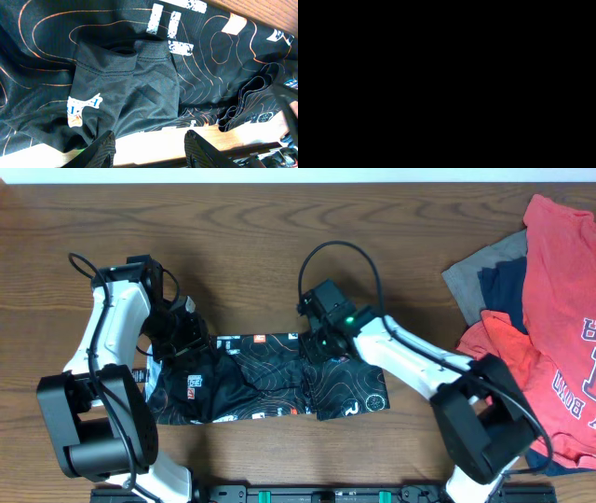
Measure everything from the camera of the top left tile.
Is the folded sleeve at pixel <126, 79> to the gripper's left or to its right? left
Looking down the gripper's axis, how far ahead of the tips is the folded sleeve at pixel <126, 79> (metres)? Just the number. 0.051
